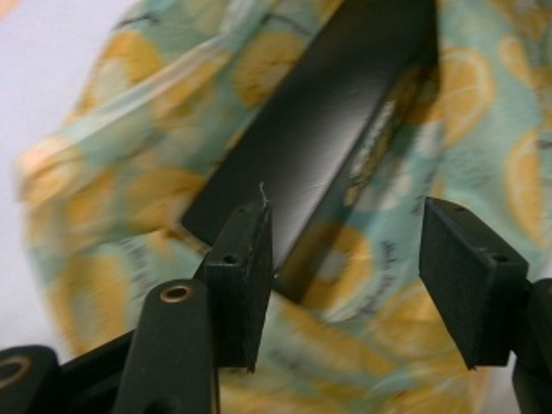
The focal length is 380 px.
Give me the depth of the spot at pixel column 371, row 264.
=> 17.6 centimetres
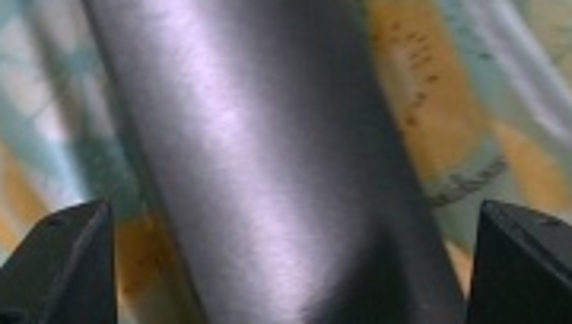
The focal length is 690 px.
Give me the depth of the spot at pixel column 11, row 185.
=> 13.1 centimetres
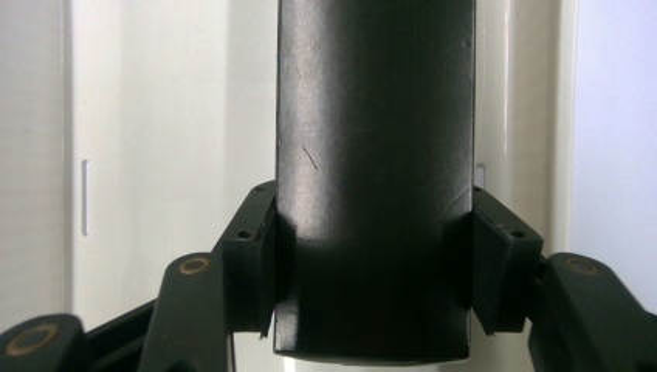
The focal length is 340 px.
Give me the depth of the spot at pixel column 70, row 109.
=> 15.4 centimetres
